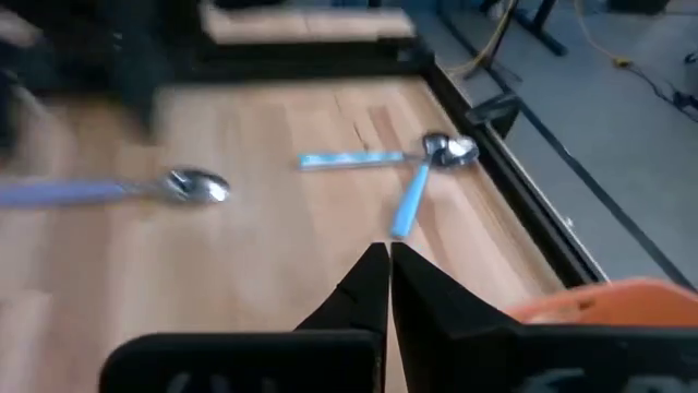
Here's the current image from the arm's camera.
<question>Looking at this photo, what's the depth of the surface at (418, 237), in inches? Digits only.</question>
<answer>11.6</answer>
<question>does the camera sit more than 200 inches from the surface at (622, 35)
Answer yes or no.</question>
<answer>no</answer>
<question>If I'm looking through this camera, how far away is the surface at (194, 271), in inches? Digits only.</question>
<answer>9.8</answer>
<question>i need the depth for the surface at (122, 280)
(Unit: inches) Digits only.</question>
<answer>9.4</answer>
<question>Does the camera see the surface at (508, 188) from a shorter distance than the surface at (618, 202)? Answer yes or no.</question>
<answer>yes</answer>
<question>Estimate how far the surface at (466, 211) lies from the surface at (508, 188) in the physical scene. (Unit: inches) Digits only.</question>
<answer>2.0</answer>
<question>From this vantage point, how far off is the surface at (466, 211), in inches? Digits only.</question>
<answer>12.6</answer>
